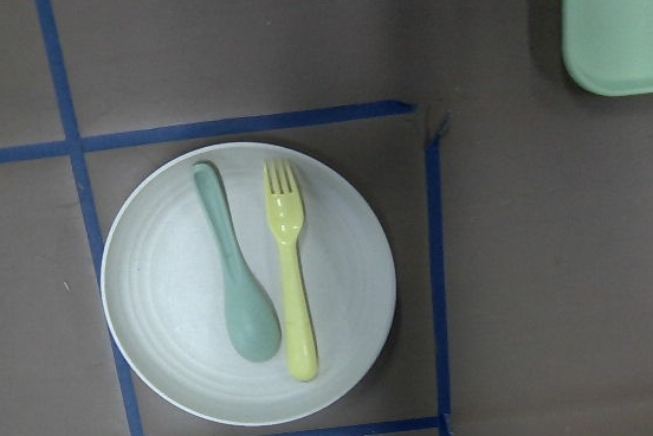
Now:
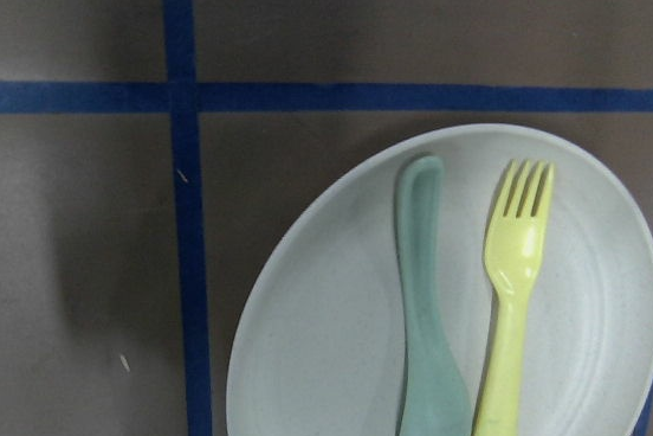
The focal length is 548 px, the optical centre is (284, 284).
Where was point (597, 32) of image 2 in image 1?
[322, 74]
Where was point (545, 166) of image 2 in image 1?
[283, 162]
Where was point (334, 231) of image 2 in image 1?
[168, 209]
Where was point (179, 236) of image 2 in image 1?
[83, 217]
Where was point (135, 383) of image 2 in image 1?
[73, 296]
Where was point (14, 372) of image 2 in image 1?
[13, 290]
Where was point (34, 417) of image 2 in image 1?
[25, 314]
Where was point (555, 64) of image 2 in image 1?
[295, 98]
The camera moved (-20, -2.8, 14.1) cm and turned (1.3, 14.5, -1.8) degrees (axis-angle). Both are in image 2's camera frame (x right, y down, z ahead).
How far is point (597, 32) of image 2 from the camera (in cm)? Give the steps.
In image 1: (322, 74)
Lens distortion: small
Corrected for the turn = (322, 74) rotated by (-1.3, -14.5, 1.8) degrees = (189, 85)
Parallax in x = 189 - 597 = -408 px
Pixels from centre = 189 - 284 = -95 px
Depth = (focal length × move right - pixels from centre × move ahead) / parallax = (548 × (-20) - (-95) × 14.1) / (-408) = (-10960 - (-1339.5)) / (-408) = -9620.5 / (-408) = 23.6 cm
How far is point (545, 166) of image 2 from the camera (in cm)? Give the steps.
In image 1: (283, 162)
Lens distortion: small
Corrected for the turn = (283, 162) rotated by (-1.3, -14.5, 1.8) degrees = (145, 169)
Parallax in x = 145 - 545 = -400 px
Pixels from centre = 145 - 284 = -139 px
Depth = (focal length × move right - pixels from centre × move ahead) / parallax = (548 × (-20) - (-139) × 14.1) / (-400) = (-10960 - (-1959.9)) / (-400) = -9000.1 / (-400) = 22.5 cm
